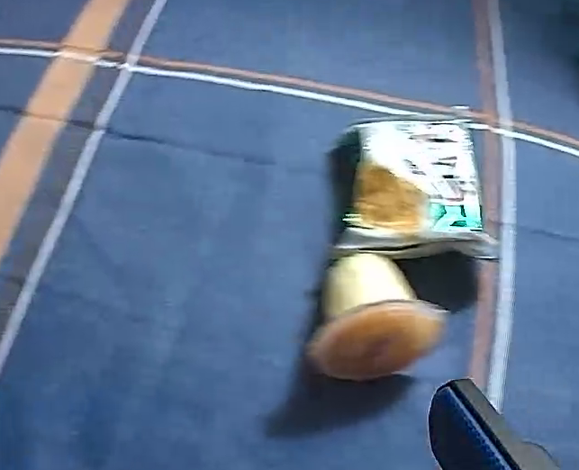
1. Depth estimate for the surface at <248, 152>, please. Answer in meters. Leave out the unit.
0.251
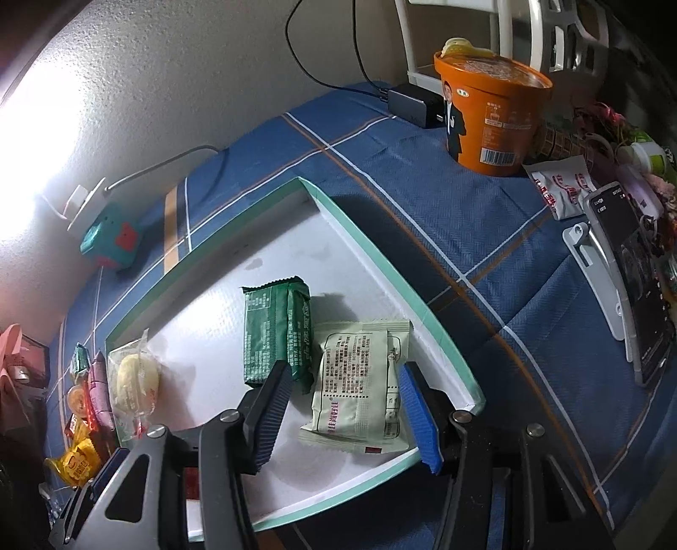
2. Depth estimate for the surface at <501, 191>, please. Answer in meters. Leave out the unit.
0.201
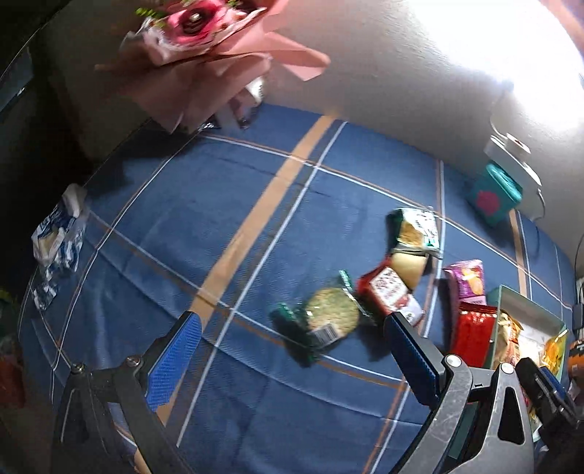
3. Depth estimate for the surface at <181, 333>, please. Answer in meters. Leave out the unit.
0.087
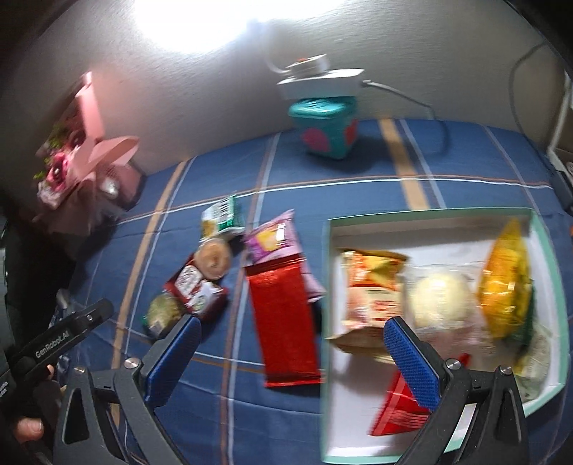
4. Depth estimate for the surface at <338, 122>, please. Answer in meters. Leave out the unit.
0.243
